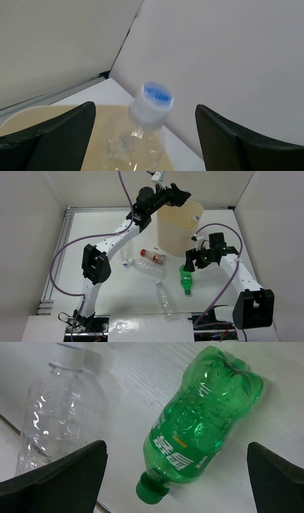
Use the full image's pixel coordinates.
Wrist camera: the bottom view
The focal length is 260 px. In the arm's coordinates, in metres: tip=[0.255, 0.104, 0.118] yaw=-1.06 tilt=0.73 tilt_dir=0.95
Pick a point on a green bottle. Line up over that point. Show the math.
Green bottle: pixel (199, 422)
Spot straight below the gripper: (203, 424)
Offset right in the image ~ -0.003 m
Offset up in the image ~ 0.001 m
Image right, in the arm's axes = (cos(yaw), sin(yaw)) = (cos(-1.06), sin(-1.06)) = (0.489, -0.872)
Image up, in the arm's axes = (-sin(yaw), cos(yaw)) = (0.872, 0.489)
Move = offset right * image right + offset up * image up = -0.003 * (0.489, -0.872) + 0.001 * (0.872, 0.489) = (-0.001, 0.003) m
Target = tip + move = (0.255, 0.104) + (-0.001, 0.003) = (0.254, 0.107) m
Length of the move = sqrt((-0.001)**2 + 0.003**2) = 0.003 m
Lined up before the move (within 0.02 m)? 0.003 < 0.02, so yes
